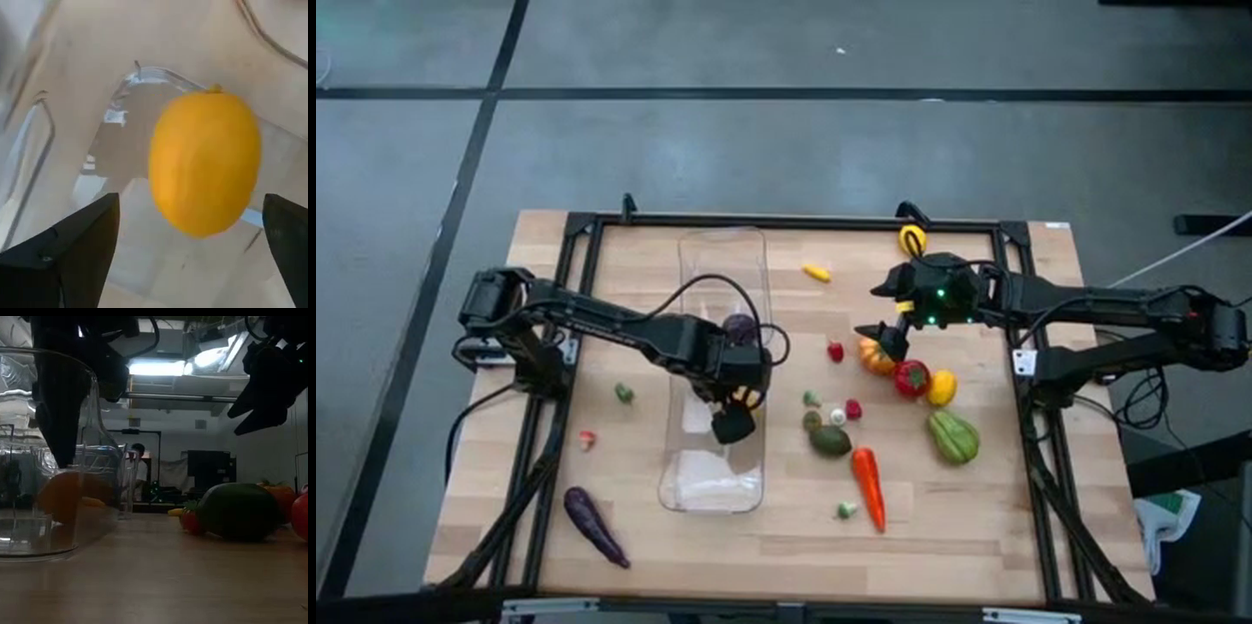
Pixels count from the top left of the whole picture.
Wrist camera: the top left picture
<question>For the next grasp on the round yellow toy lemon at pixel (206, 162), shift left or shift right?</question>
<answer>Right.</answer>
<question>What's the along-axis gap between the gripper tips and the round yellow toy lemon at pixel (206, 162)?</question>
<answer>0.031 m.</answer>
